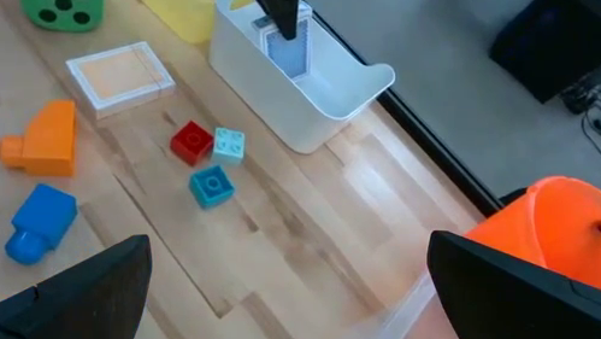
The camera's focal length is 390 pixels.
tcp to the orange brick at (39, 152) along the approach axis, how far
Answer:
22.3 cm
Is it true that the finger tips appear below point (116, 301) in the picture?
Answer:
No
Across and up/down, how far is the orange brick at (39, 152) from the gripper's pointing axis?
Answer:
Left: 20.1 cm and down: 3.2 cm
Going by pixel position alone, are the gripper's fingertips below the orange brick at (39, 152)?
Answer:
Yes
